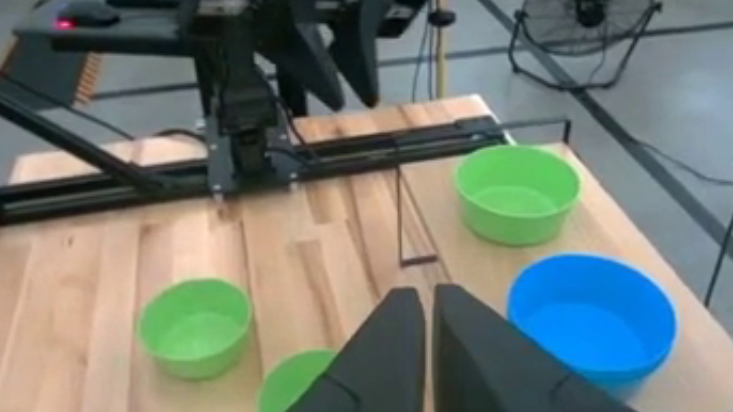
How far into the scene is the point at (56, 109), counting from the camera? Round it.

2.85 meters

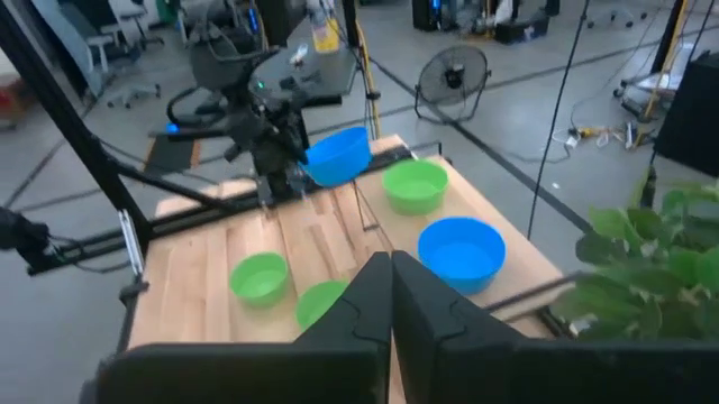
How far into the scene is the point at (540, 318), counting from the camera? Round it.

0.50 meters

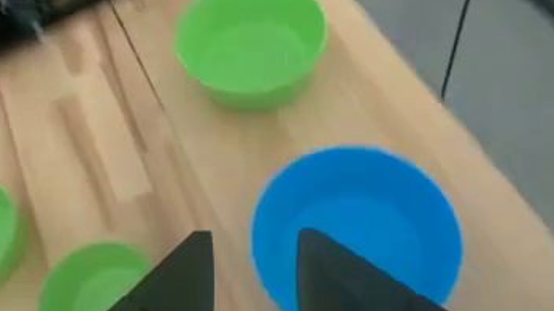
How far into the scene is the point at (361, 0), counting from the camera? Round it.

1.76 meters

